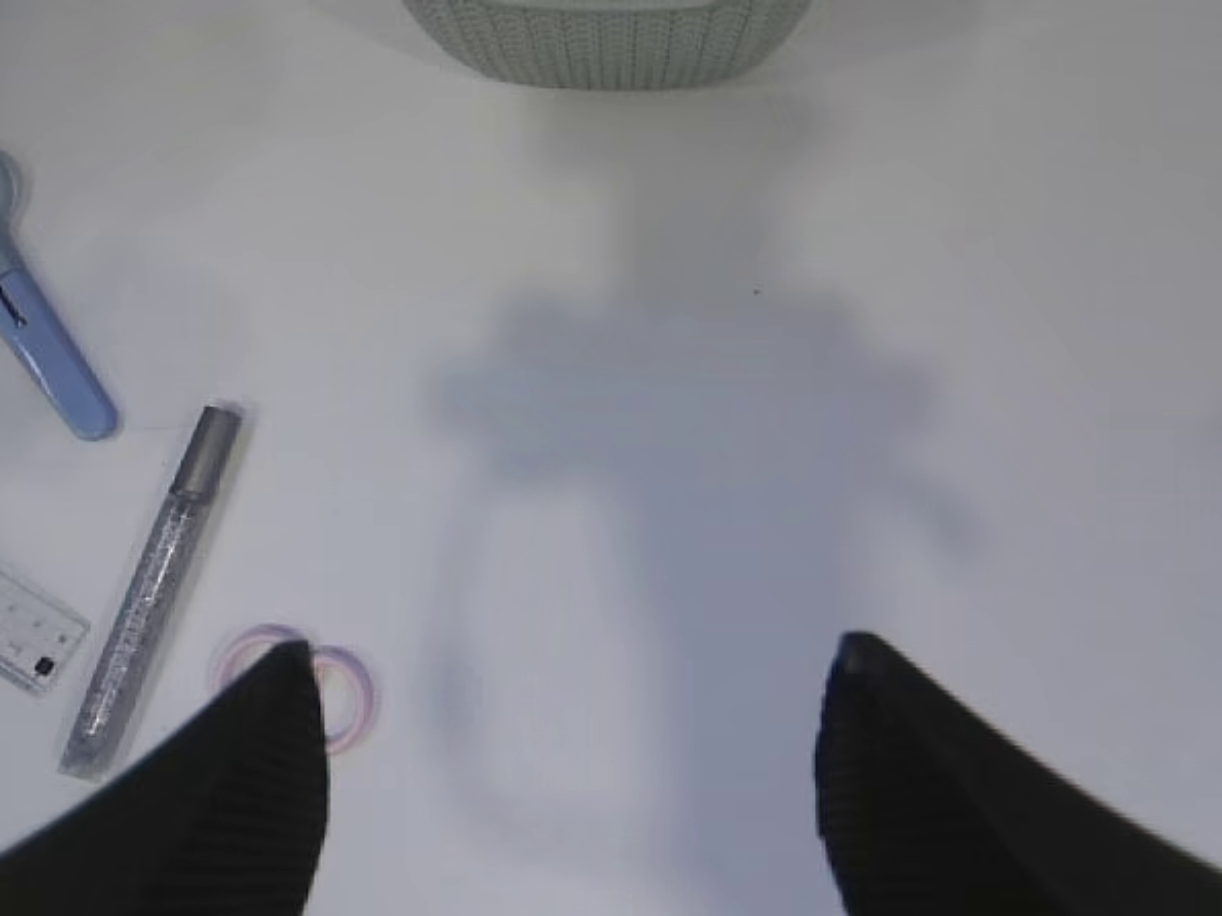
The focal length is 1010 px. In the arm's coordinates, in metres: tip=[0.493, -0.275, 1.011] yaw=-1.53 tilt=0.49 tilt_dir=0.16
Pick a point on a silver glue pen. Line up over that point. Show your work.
Silver glue pen: pixel (150, 596)
Spot straight below the gripper: (594, 568)
Gap right in the image: about -0.148 m
Gap up in the image: about -0.008 m
Image right, in the arm's axes = (cos(yaw), sin(yaw)) = (cos(-1.53), sin(-1.53)) = (0.041, -0.999)
Image up, in the arm's axes = (-sin(yaw), cos(yaw)) = (0.999, 0.041)
Move = gap right * image right + gap up * image up = -0.148 * (0.041, -0.999) + (-0.008) * (0.999, 0.041) = (-0.014, 0.148) m
Goal = tip + move = (0.493, -0.275) + (-0.014, 0.148) = (0.479, -0.127) m
Length of the move = sqrt((-0.014)^2 + 0.148^2) = 0.149 m
Already lined up (within 0.02 m)? 0.149 >= 0.02, so no
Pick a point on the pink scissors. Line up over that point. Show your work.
Pink scissors: pixel (362, 689)
Spot straight below the gripper: (594, 568)
Gap right in the image: about -0.079 m
Gap up in the image: about -0.040 m
Image right, in the arm's axes = (cos(yaw), sin(yaw)) = (cos(-1.53), sin(-1.53)) = (0.041, -0.999)
Image up, in the arm's axes = (-sin(yaw), cos(yaw)) = (0.999, 0.041)
Move = gap right * image right + gap up * image up = -0.079 * (0.041, -0.999) + (-0.040) * (0.999, 0.041) = (-0.043, 0.077) m
Goal = tip + move = (0.493, -0.275) + (-0.043, 0.077) = (0.450, -0.198) m
Length of the move = sqrt((-0.043)^2 + 0.077^2) = 0.088 m
Already lined up (within 0.02 m)? 0.088 >= 0.02, so no
